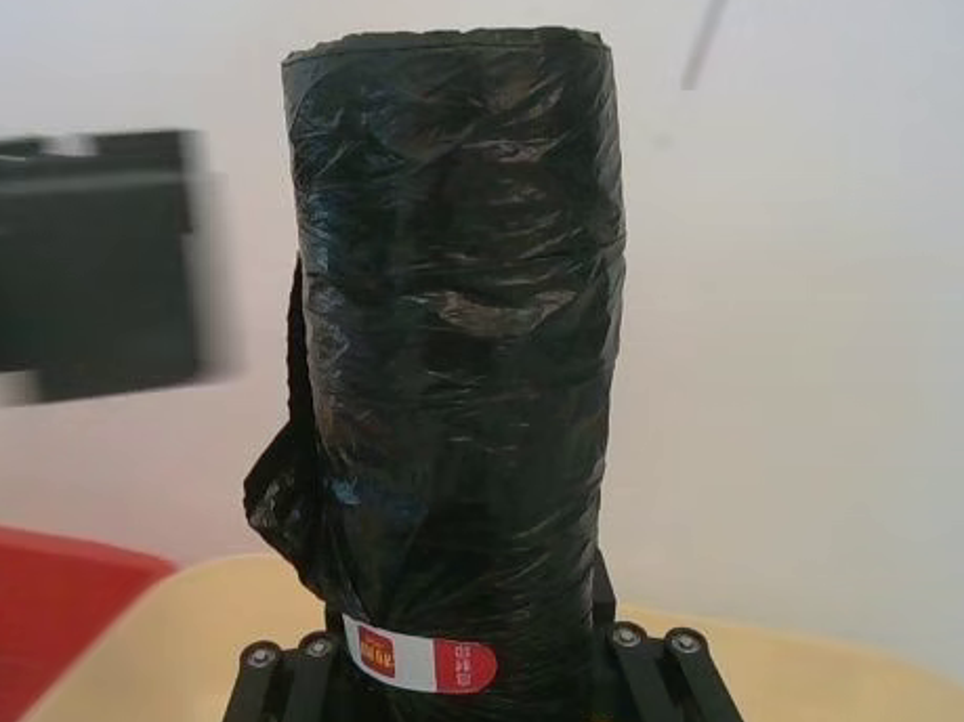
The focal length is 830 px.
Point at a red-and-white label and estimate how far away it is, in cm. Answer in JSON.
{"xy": [418, 662], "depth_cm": 12.8}
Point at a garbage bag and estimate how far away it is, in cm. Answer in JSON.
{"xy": [450, 349], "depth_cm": 10.7}
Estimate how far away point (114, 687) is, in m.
0.310
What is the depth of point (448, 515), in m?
0.117
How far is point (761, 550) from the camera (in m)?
0.406
